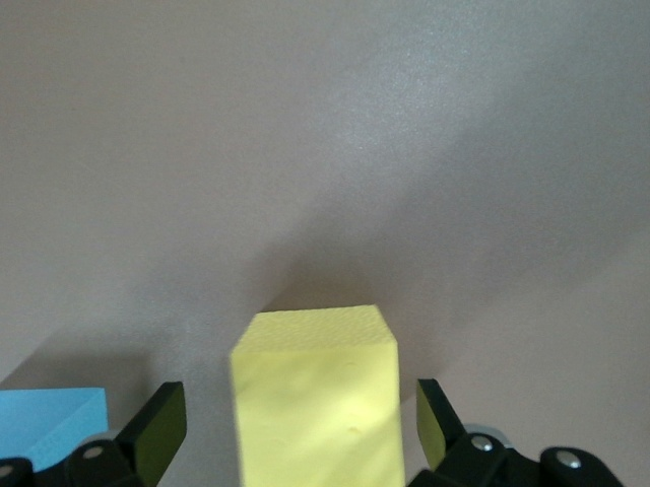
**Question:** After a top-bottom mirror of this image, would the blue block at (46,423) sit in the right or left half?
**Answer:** Left

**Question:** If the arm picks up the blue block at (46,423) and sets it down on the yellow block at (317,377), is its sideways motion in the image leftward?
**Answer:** No

